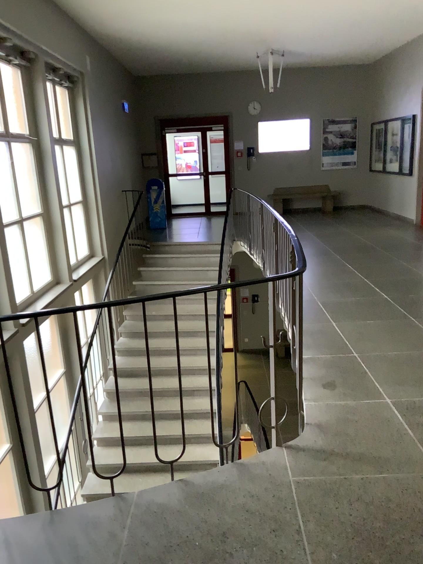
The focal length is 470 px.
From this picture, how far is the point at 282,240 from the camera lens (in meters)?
4.01

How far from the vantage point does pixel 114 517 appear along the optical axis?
198 centimetres

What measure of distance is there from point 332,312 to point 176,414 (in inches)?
100

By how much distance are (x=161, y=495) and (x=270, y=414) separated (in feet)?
2.29

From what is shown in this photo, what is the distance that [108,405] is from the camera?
6.82 ft

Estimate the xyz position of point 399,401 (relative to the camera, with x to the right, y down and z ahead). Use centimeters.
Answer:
(113, 75, 280)

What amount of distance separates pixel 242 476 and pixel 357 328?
2.14 meters

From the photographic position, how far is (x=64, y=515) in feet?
6.59

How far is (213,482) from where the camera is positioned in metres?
2.18

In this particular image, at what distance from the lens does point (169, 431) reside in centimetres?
219

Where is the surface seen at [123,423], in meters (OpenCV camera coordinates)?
(-0.39, 0.66, 2.11)

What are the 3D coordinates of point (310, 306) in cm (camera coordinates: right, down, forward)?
(98, 30, 456)

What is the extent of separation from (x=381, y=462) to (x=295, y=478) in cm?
44

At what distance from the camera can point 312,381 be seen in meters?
3.10

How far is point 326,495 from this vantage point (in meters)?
2.06

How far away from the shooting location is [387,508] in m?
1.97
